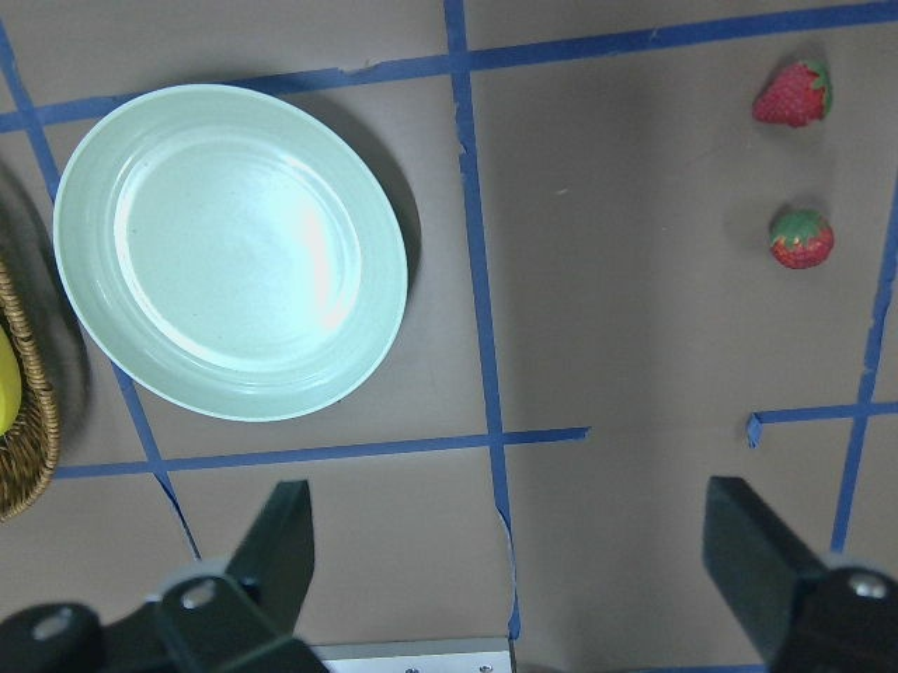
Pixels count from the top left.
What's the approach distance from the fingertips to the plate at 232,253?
230 millimeters in the pointing direction.
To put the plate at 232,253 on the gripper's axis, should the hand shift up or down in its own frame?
It's up in the gripper's frame.
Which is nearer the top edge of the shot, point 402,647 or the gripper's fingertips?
The gripper's fingertips are nearer the top of the shot than point 402,647.
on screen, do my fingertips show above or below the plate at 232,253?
In the image, the fingertips are below the plate at 232,253.
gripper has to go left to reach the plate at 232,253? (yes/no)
yes
